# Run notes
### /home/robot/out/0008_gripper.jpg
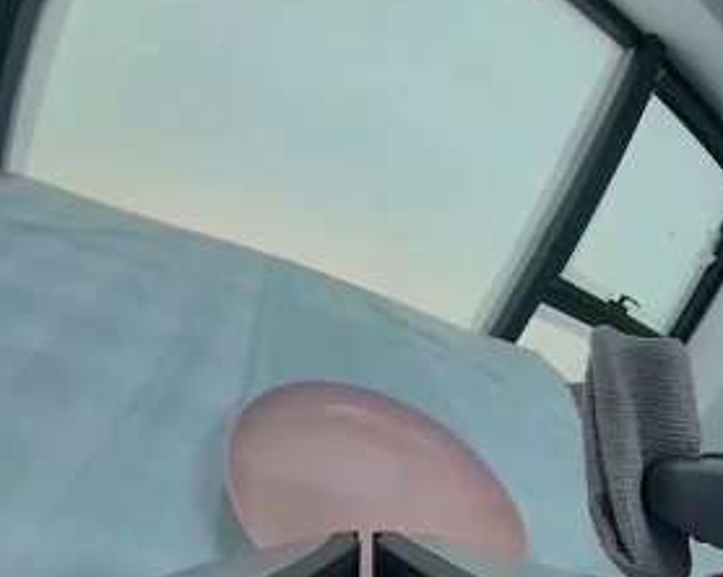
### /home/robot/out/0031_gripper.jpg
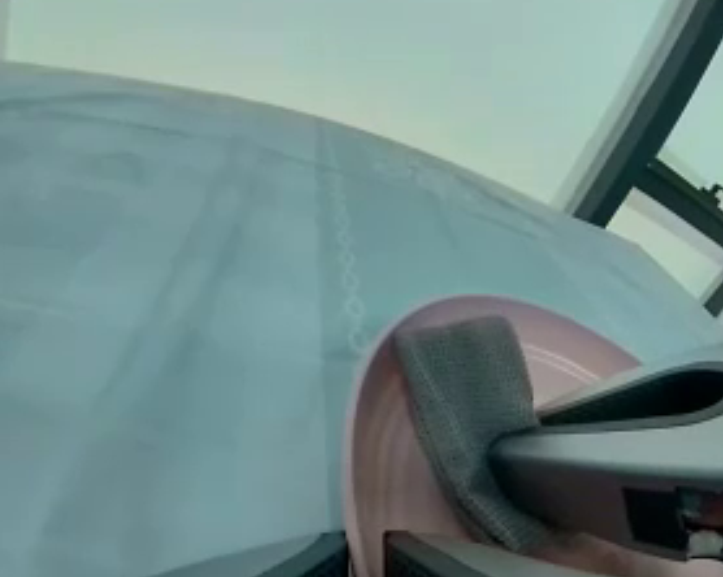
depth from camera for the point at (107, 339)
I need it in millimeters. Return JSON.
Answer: {"result_mm": 146}
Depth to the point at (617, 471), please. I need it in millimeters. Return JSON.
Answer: {"result_mm": 89}
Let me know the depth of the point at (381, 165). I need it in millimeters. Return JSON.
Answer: {"result_mm": 488}
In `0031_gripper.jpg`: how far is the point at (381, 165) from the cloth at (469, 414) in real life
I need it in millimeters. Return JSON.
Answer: {"result_mm": 398}
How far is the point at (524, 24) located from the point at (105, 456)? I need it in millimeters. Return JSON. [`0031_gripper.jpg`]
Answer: {"result_mm": 1048}
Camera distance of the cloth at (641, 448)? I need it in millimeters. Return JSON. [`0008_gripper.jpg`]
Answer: {"result_mm": 120}
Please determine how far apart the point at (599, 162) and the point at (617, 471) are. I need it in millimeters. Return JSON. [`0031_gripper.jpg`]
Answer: {"result_mm": 1113}
